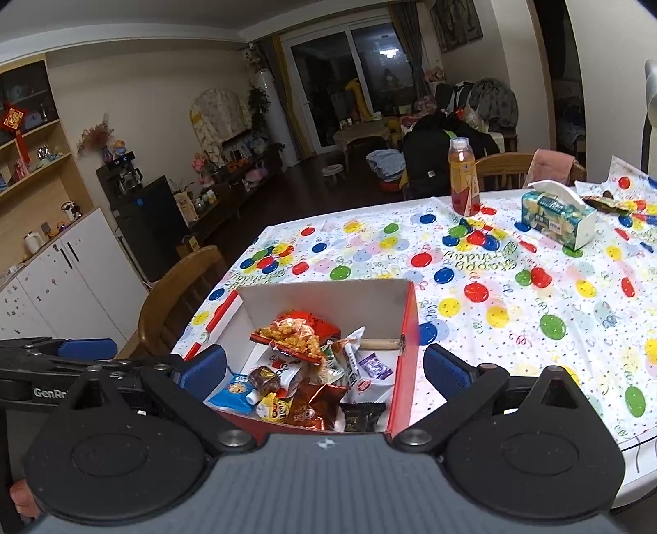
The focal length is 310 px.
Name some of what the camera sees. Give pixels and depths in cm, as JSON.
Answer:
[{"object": "box", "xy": [325, 296], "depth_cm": 43.7}]

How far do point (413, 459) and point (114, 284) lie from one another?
2298mm

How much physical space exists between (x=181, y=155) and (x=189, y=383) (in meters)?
3.534

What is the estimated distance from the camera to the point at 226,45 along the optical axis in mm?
3587

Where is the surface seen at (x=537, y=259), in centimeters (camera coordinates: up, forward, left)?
(2.7, 47.2, -39.5)

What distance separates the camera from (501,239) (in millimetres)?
547

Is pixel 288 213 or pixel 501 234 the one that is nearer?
pixel 501 234

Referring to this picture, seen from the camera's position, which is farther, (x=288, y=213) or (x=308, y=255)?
(x=288, y=213)

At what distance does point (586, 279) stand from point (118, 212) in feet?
9.398

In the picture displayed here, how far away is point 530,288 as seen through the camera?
42.8cm

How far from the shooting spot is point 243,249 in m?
2.663

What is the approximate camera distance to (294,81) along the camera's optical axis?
4.469m

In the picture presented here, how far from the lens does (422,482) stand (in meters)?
0.043

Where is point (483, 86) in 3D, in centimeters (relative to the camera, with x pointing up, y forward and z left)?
(141.8, 177.6, -120.0)

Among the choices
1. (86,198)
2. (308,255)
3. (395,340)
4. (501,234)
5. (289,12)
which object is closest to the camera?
(395,340)

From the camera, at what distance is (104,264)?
5.639 feet

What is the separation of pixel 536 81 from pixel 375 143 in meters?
2.183

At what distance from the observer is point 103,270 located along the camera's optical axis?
5.609 feet
